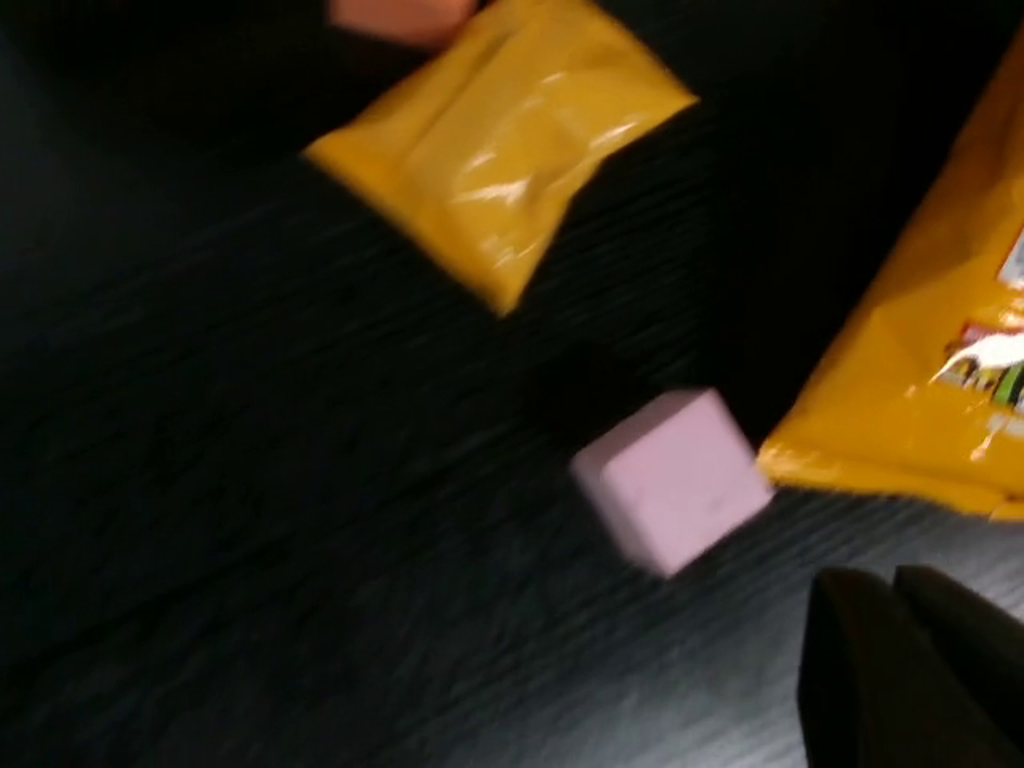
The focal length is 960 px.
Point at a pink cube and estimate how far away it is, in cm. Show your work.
Location: (672, 477)
Endpoints: (605, 526), (743, 434)
Apparent size = sqrt((743 - 605)^2 + (526 - 434)^2) = 166 px
Real size ≈ 4.9 cm
Depth = focal length * real size / apparent size = 960 * 4.9 / 166 = 28.3 cm
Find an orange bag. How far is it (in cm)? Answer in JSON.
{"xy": [928, 368], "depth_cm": 27.2}
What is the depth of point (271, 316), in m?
0.28
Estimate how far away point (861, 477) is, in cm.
28.9
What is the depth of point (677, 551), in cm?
25.9
